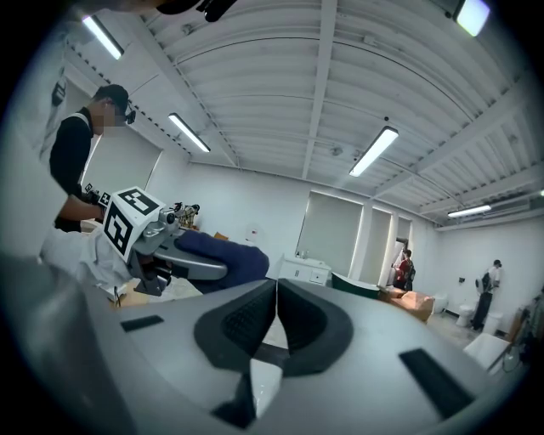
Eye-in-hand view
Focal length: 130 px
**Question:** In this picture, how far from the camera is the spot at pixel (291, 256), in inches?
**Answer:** 112.1 in

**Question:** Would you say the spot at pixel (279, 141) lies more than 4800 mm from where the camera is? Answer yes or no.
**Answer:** no

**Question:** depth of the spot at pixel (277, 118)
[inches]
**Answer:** 63.5 in

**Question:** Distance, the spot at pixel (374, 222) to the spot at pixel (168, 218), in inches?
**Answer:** 152.1 in

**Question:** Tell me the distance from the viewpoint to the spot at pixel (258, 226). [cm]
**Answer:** 305.9 cm

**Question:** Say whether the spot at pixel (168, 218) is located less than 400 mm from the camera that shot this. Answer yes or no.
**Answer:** yes

